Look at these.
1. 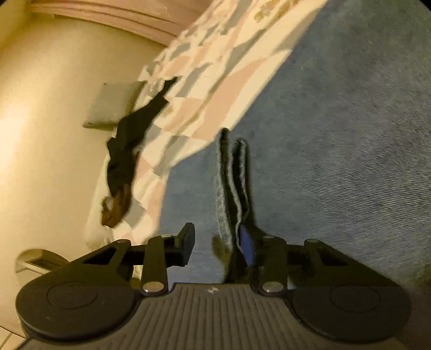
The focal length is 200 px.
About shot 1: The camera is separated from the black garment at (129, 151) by 0.697 m.
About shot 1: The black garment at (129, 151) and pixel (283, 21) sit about 0.653 m from each other.
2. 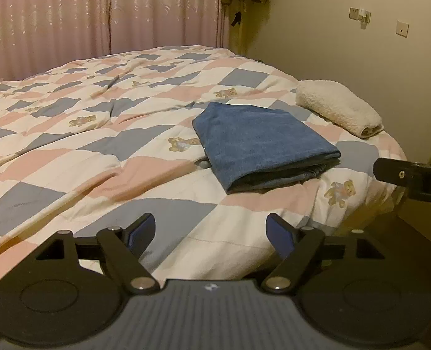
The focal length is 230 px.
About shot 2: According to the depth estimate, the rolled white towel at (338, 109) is 0.591 m from the camera.
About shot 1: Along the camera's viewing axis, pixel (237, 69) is 0.280 m out.
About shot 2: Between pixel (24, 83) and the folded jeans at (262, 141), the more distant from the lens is pixel (24, 83).
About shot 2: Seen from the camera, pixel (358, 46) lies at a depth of 1.241 m.
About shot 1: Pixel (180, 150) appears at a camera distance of 0.426 m.
